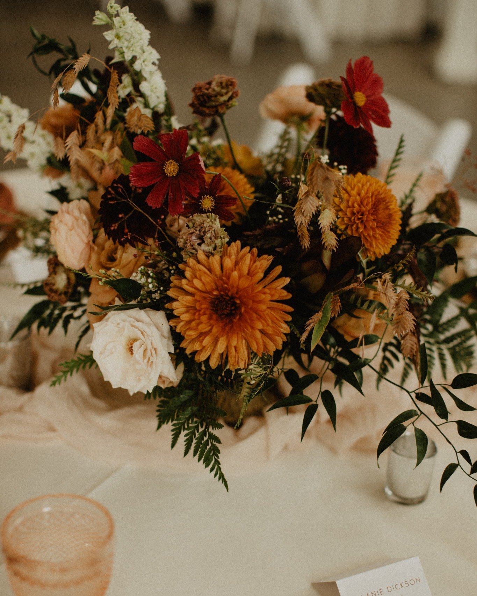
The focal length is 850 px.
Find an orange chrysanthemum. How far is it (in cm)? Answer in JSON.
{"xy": [229, 307], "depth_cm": 71.6}
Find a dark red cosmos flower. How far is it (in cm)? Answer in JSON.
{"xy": [167, 170], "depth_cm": 74.5}
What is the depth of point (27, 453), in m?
0.91
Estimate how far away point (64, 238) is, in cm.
78.0
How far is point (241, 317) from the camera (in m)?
0.72
